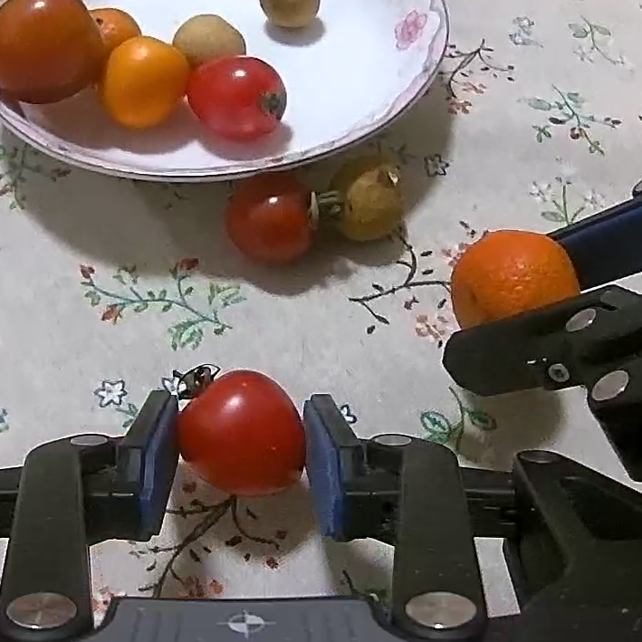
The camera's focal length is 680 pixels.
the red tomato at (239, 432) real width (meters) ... 0.027
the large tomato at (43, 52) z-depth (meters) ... 0.212
